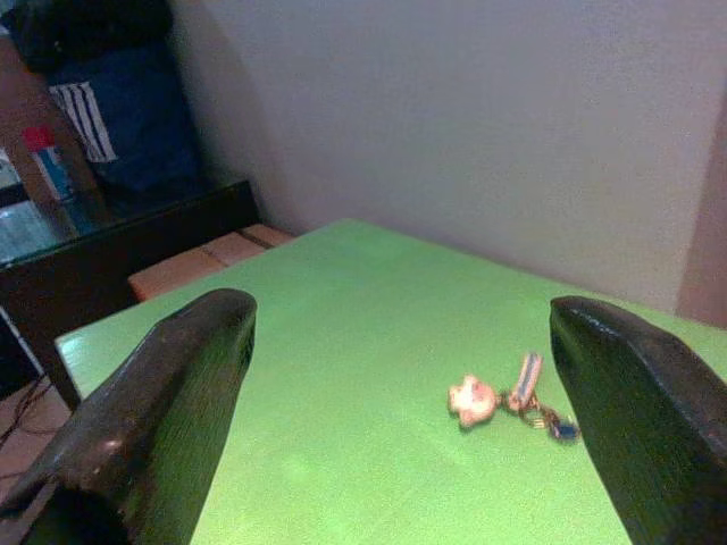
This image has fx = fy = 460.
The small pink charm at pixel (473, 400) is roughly 33 mm across.
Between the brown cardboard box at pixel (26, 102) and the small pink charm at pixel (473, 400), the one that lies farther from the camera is the brown cardboard box.
